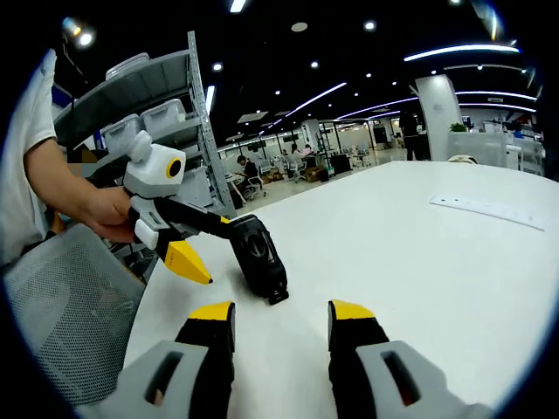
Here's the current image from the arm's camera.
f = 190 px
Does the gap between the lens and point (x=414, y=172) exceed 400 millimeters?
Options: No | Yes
Yes
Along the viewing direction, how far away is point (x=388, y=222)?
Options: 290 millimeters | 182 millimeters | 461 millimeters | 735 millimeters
290 millimeters
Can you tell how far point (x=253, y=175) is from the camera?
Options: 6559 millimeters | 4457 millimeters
4457 millimeters
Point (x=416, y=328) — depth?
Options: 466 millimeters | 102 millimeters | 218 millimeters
102 millimeters
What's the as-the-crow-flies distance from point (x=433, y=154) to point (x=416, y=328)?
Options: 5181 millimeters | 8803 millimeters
5181 millimeters
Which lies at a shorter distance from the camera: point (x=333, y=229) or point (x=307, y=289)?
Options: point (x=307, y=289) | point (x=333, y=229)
point (x=307, y=289)
